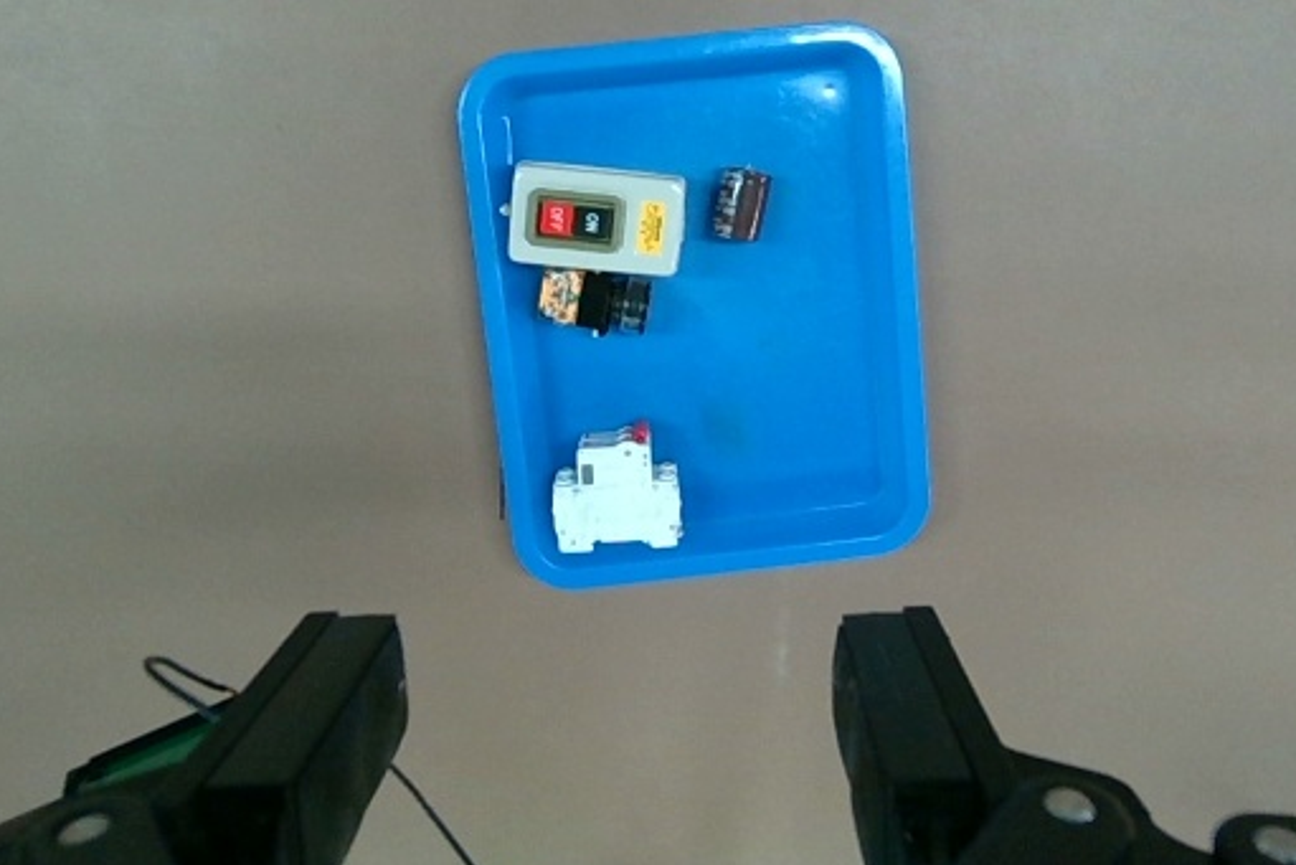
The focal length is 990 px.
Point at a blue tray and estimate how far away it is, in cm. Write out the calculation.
Pixel: (772, 371)
Endpoints: (674, 40), (726, 573)
Apparent size = sqrt((726 - 674)^2 + (573 - 40)^2) = 536 px
Physical size: about 32.8 cm
Distance = focal length * physical size / apparent size = 990 * 32.8 / 536 = 60.6 cm
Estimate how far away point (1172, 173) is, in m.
0.622
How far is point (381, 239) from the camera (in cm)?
61.1
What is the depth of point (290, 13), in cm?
58.8
